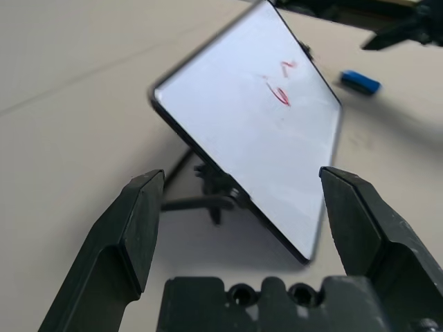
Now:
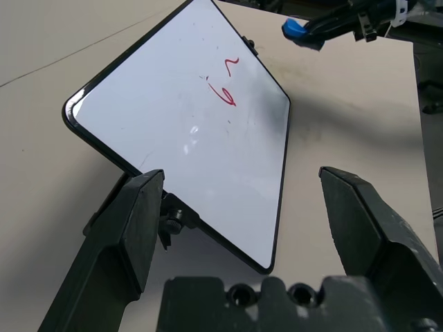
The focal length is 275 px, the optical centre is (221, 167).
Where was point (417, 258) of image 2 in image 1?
on the gripper
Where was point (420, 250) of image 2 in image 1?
on the gripper
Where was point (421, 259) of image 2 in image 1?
on the gripper
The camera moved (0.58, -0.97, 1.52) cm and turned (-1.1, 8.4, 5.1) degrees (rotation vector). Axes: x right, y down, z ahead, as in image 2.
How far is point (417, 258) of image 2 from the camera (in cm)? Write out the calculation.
Same point in image 1: it moves with the camera, so can't triangulate
Estimated depth ≈ 6.8 cm
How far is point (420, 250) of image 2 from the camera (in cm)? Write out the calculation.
Same point in image 1: it moves with the camera, so can't triangulate
Estimated depth ≈ 7.0 cm
